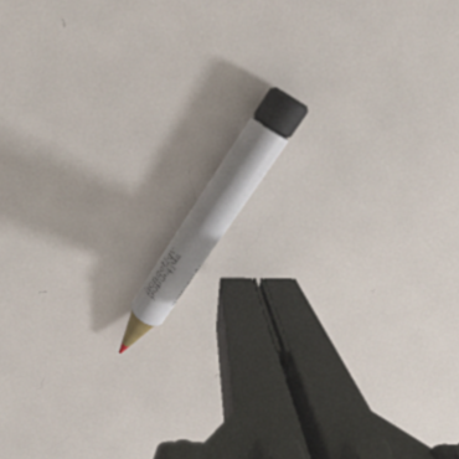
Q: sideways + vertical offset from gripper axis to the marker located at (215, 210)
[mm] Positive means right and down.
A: -11, -26
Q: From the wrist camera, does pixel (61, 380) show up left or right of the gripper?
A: left
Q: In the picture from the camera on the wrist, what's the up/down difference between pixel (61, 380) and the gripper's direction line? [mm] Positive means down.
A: +42
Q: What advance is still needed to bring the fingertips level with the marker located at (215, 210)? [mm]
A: 5
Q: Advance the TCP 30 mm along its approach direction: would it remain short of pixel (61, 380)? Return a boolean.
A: false
